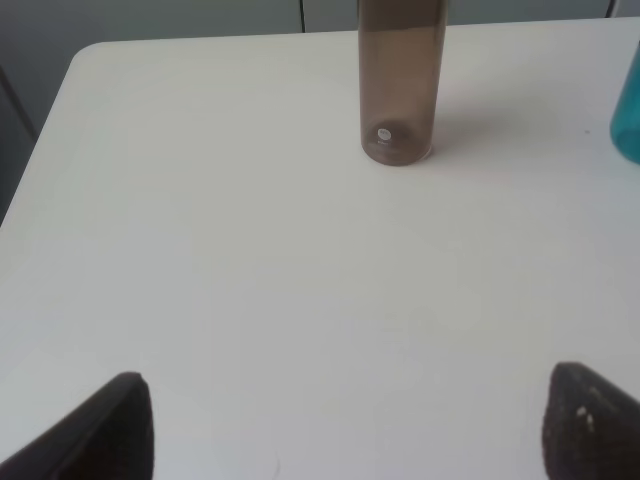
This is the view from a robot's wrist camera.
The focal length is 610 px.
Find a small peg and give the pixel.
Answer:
No small peg visible.
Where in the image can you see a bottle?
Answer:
column 402, row 84
